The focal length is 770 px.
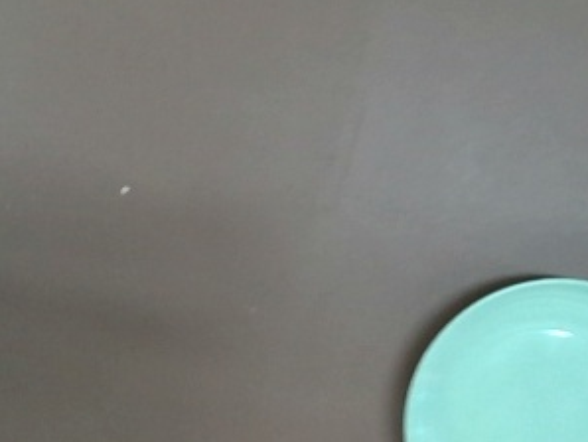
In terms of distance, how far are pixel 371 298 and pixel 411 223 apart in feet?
0.19

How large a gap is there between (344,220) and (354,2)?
14.2 cm

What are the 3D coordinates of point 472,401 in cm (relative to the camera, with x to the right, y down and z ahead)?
(12.5, 12.6, 52.5)

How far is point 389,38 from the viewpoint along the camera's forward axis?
1.692ft

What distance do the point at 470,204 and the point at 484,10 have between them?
0.414 ft

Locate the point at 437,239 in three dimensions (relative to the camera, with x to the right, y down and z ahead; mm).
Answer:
(97, 14, 523)

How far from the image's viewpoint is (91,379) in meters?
0.53

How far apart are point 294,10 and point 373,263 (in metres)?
0.17

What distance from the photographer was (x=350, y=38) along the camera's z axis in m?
0.52

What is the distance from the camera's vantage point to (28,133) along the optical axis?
1.698ft

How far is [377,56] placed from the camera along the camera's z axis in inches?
20.33

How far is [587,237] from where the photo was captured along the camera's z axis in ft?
1.72

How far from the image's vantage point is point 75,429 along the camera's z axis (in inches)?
20.79

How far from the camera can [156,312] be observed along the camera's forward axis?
1.720 feet

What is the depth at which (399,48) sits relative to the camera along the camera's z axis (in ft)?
1.69

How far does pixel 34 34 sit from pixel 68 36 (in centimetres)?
2.2

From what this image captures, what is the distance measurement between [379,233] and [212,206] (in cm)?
11.5

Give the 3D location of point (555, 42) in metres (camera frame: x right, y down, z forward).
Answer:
(0.172, -0.117, 0.517)
